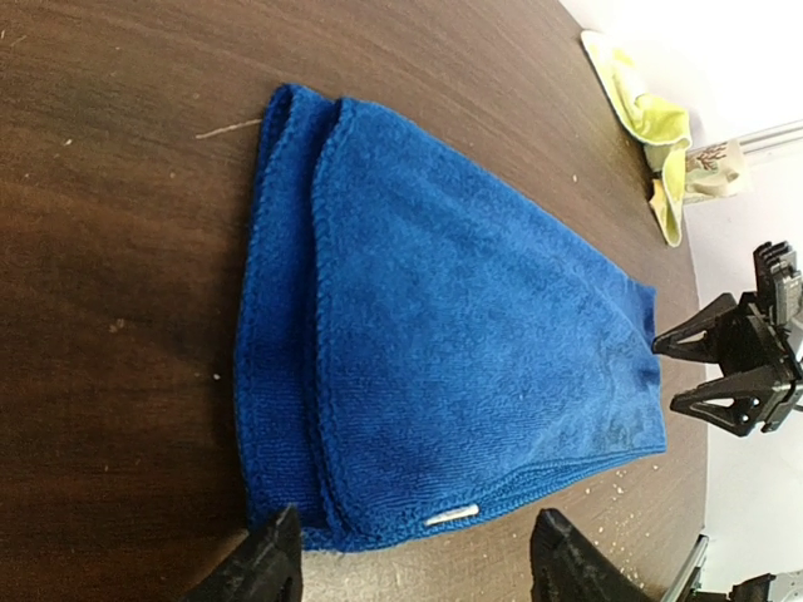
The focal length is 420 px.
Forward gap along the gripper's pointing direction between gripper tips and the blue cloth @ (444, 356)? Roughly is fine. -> 6 centimetres
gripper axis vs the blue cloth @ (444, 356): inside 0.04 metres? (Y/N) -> Y
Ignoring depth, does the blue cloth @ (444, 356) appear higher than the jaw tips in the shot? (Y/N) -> Y
